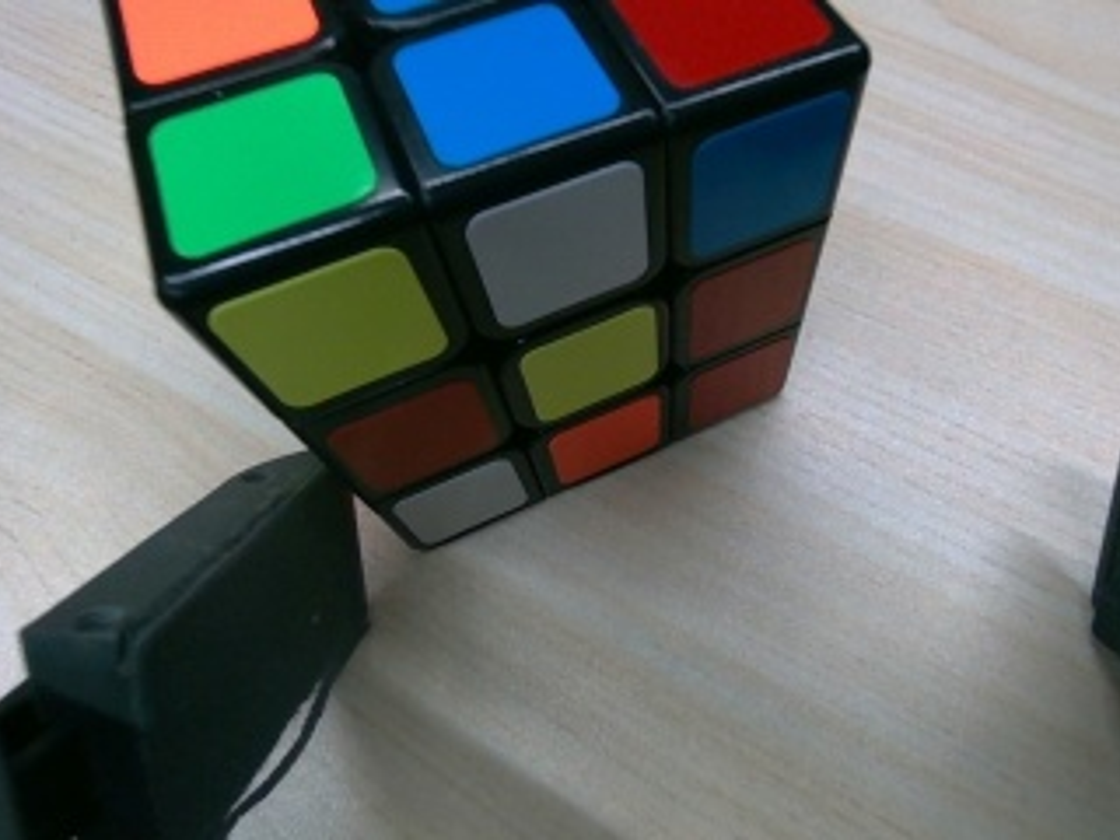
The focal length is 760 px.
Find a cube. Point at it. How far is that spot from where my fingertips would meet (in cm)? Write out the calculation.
Where the fingertips would meet: pixel (716, 464), depth ≈ 11.2 cm
Cube: pixel (495, 225), depth ≈ 5.3 cm
Forward = object depth - fingertip depth = 5.3 - 11.2 = -5.9 cm
Right of the fingertips ≈ -2.0 cm
Down from the fingertips ≈ -2.0 cm
Distance = sqrt(forward^2 + right^2 + down^2) = sqrt((-5.9)^2 + (-2.0)^2 + (-2.0)^2) = 6.5 cm
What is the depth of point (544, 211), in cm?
5.4
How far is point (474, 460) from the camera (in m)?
0.08
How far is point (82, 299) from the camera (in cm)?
12.1
